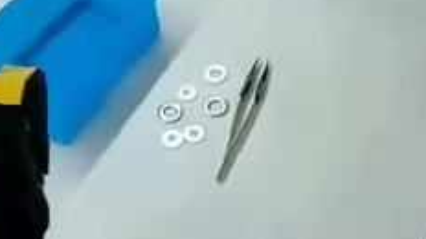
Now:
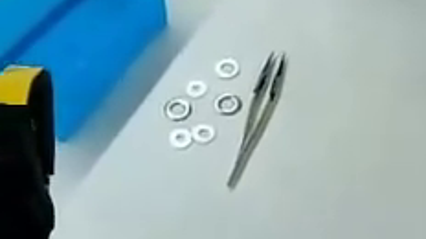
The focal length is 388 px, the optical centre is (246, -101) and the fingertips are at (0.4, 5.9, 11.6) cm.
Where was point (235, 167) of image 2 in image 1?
[222, 165]
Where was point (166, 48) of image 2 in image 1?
[159, 57]
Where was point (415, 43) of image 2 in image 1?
[402, 47]
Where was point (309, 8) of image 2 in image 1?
[294, 16]
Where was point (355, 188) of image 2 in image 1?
[337, 184]
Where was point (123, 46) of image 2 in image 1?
[119, 56]
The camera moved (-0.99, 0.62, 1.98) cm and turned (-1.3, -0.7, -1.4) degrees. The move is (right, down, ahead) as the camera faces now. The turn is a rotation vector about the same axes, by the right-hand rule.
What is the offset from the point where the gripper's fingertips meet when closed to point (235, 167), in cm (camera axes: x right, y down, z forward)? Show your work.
Same point in image 1: (222, 165)
Lens distortion: too large to triangulate
Estimated depth ≈ 20.4 cm
Right of the camera ≈ -0.7 cm
Down from the camera ≈ 17.0 cm
Offset = (right, down, depth) − fingertips = (-0.7, 17.0, 20.4) − (0.4, 5.9, 11.6) = (-1.1, 11.1, 8.8) cm
Is that point where the fingertips would close? no
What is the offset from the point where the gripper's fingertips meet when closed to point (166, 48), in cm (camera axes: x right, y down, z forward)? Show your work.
Same point in image 1: (159, 57)
Lens distortion: too large to triangulate
Estimated depth ≈ 30.0 cm
Right of the camera ≈ -6.7 cm
Down from the camera ≈ 12.3 cm
Offset = (right, down, depth) − fingertips = (-6.7, 12.3, 30.0) − (0.4, 5.9, 11.6) = (-7.1, 6.4, 18.4) cm
Is that point where the fingertips would close? no
